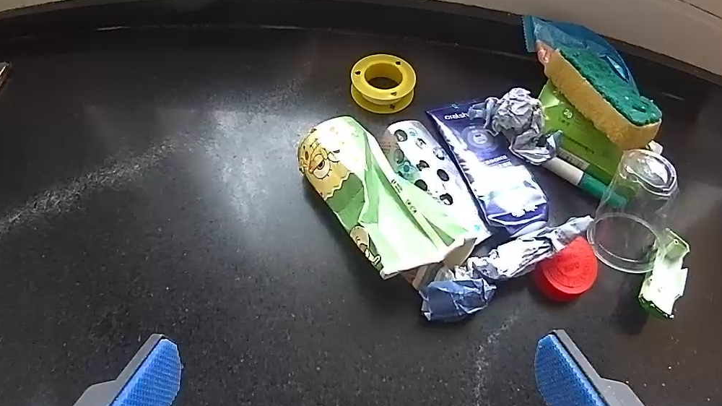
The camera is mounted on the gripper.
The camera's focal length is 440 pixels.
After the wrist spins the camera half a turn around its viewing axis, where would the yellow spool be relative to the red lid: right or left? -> Right.
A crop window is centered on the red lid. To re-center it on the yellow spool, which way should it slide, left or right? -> Left.
